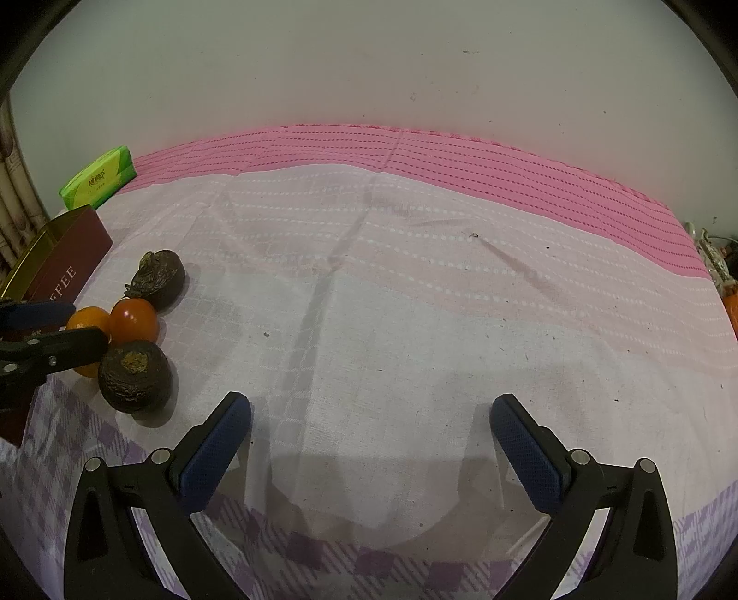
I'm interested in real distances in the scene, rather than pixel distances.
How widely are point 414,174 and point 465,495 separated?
0.792ft

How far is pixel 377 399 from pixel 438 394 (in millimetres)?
26

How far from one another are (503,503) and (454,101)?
0.387 m

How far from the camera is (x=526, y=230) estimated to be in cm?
18.9

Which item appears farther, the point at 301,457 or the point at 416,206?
the point at 416,206

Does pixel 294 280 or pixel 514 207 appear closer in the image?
pixel 294 280

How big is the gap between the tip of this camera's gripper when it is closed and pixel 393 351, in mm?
22

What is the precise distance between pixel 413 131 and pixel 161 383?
36.3 centimetres

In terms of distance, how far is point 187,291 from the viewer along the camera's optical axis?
15.0 cm

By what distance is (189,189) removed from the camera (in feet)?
0.764

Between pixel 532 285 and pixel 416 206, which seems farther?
pixel 416 206

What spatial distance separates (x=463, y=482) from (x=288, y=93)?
1.441ft

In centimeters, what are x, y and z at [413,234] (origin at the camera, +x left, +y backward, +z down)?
(-2.7, -17.1, -4.9)

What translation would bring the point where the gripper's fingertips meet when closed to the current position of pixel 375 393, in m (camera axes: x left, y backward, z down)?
(-0.001, 0.018, -0.004)

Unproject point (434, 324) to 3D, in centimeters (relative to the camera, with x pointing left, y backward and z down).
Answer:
(-3.1, -13.4, 0.6)

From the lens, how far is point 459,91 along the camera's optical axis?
0.837 feet

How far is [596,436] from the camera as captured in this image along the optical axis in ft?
0.318

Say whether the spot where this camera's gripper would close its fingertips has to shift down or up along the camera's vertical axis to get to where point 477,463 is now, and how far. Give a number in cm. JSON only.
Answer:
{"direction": "down", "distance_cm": 2.3}

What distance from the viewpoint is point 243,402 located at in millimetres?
98

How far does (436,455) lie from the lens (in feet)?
0.322

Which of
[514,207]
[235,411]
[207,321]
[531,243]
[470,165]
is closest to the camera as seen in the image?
[235,411]

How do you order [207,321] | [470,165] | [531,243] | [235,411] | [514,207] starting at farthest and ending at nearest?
[470,165], [514,207], [531,243], [207,321], [235,411]

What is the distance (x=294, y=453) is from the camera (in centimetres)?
9.6

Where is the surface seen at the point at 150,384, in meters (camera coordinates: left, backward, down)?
(0.098, -0.095, 0.032)

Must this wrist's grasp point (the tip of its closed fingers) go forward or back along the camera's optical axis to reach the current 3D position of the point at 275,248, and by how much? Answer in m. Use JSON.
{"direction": "forward", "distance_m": 0.040}

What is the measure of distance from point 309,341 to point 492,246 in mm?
123

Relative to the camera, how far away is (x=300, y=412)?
0.345 feet
